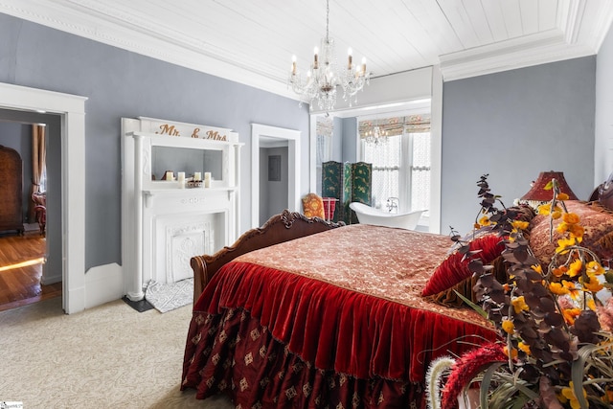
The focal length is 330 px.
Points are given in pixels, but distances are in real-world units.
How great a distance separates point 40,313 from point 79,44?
2.49m

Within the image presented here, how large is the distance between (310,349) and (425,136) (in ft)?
18.6

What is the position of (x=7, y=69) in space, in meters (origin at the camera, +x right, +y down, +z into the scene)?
(-2.40, -1.08, 2.64)

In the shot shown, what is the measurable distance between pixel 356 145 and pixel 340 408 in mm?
6114

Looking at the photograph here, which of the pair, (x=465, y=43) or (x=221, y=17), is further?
(x=465, y=43)

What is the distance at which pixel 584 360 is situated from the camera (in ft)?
1.65

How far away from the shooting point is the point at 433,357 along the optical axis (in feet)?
4.23

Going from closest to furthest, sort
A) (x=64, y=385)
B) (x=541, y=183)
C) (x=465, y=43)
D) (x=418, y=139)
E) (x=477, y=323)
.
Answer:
(x=477, y=323) < (x=64, y=385) < (x=541, y=183) < (x=465, y=43) < (x=418, y=139)

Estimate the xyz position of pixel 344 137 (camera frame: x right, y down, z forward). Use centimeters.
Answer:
(83, -148, 727)

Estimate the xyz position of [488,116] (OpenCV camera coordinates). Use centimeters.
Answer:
(211, -102, 381)

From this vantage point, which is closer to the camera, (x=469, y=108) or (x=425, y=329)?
(x=425, y=329)

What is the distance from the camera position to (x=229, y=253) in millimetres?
2305

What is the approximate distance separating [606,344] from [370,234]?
2426mm

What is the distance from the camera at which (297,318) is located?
1622mm

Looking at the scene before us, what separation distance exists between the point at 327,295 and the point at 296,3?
241 cm

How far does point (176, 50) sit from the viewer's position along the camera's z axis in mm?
3635

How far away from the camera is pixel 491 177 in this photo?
3.85m

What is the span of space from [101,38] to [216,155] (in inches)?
64.0

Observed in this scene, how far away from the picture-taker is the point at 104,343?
99.0 inches

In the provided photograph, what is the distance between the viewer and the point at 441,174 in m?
4.18

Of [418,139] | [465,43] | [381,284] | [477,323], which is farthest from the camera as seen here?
[418,139]

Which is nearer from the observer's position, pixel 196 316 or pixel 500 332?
pixel 500 332

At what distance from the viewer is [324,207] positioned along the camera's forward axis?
6.03 metres
